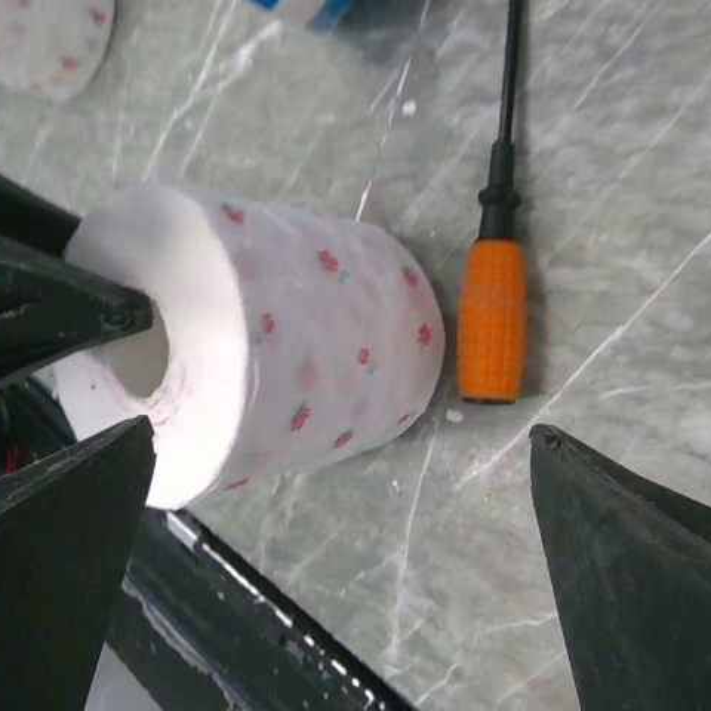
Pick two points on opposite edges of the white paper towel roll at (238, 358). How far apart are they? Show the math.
Real span ≈ 12.6 cm
Edge pixels: (124, 340), (432, 389)
Apparent span = sqrt((432 - 124)^2 + (389 - 340)^2) = 312 px
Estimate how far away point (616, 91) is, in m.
0.243
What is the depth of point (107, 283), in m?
0.216
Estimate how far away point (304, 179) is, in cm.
33.5
